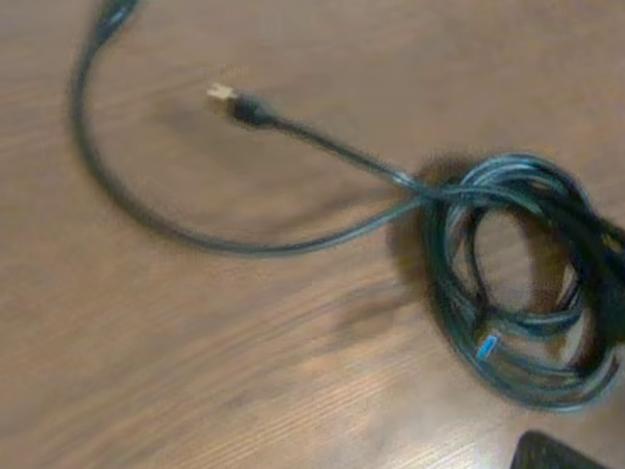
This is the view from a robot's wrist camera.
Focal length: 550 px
Prompt: which one closer to camera, the spot at column 310, row 119 or the spot at column 22, row 349?
Response: The spot at column 22, row 349.

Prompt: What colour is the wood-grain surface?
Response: Brown

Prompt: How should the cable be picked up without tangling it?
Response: Grip the looped bundle gently as a whole and lift it slowly, without pulling on the loose ends.

Prompt: Judging from the image, how far is the spot at column 508, row 378 from the spot at column 331, row 295, in millimetres?
Response: 111 millimetres.

Prompt: How far do you reckon the spot at column 493, row 461 is from the spot at column 547, row 303, in millimetres?
Response: 103 millimetres.

Prompt: Give me the direct distance from the spot at column 22, row 349 to the coil at column 529, row 278. In millimetres, please.
Response: 290 millimetres.

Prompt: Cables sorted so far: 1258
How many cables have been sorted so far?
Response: 1258 cables

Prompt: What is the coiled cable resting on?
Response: The coiled cable is resting on a wood-grain surface.

